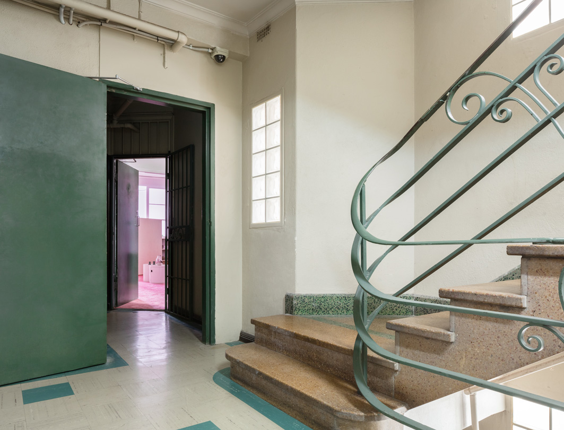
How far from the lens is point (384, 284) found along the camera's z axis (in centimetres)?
327

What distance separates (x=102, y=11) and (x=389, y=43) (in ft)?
7.87

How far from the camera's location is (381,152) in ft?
10.9

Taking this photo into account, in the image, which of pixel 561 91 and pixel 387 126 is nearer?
pixel 561 91

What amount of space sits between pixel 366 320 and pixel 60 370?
2376mm

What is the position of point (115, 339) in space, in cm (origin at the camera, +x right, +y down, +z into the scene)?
(-172, 128, 393)

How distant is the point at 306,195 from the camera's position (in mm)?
3305

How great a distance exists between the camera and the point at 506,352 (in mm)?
1485

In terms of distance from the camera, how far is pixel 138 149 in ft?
18.8

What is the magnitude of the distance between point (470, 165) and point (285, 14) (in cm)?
212

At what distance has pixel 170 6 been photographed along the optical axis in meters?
3.53

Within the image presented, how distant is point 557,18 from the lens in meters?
2.47

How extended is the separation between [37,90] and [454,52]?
10.5ft

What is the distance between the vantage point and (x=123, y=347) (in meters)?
3.62

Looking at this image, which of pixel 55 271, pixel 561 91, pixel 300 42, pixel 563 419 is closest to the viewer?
pixel 563 419

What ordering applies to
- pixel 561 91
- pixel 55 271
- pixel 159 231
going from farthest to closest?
1. pixel 159 231
2. pixel 55 271
3. pixel 561 91

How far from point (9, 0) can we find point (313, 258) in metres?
3.08

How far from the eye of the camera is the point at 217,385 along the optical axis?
2639mm

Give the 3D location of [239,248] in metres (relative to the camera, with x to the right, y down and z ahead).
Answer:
(-0.45, 0.35, 3.93)

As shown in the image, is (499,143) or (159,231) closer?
(499,143)

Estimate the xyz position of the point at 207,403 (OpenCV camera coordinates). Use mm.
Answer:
(-462, 1165, 2344)

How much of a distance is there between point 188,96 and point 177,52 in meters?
0.42

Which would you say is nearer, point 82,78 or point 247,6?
point 82,78
